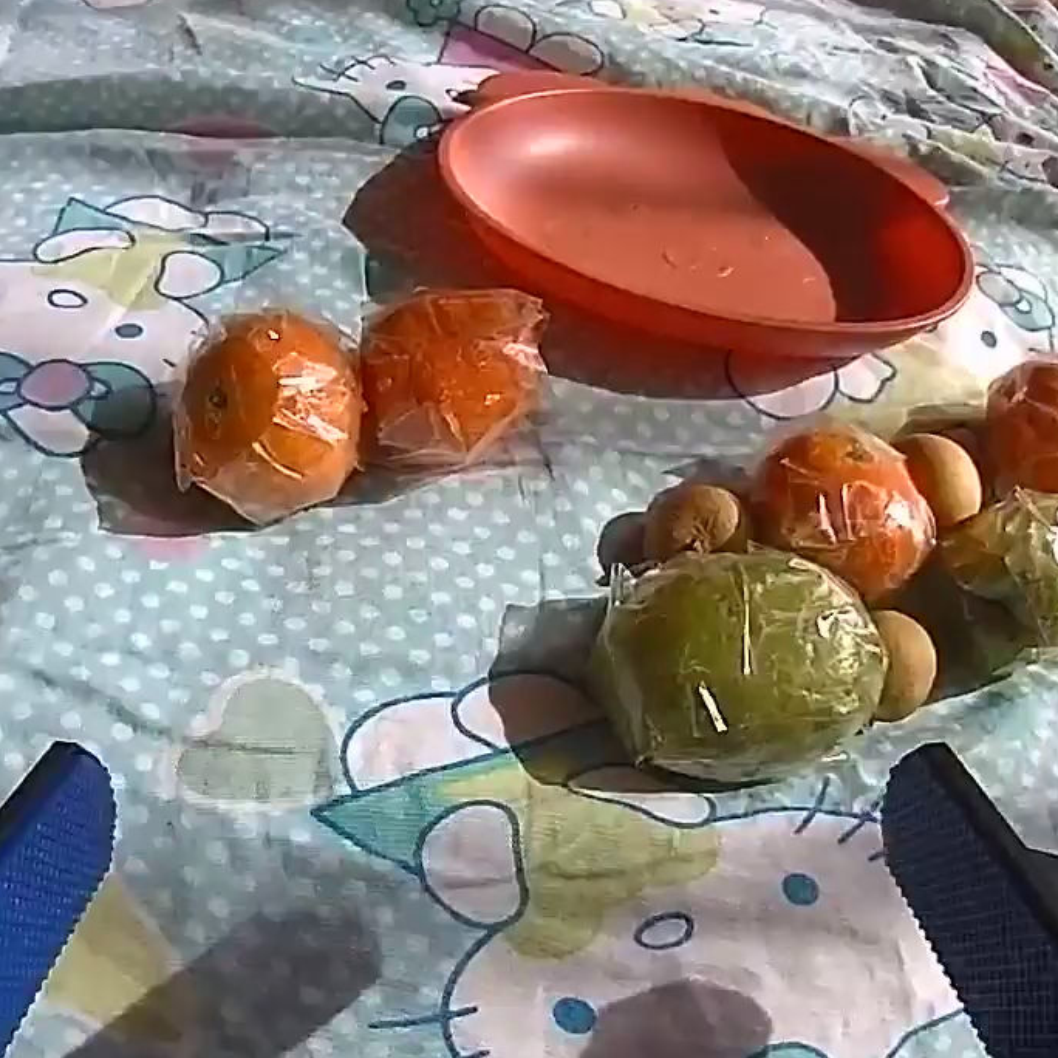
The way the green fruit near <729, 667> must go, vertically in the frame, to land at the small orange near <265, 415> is up.
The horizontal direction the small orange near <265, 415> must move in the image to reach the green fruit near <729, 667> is right.
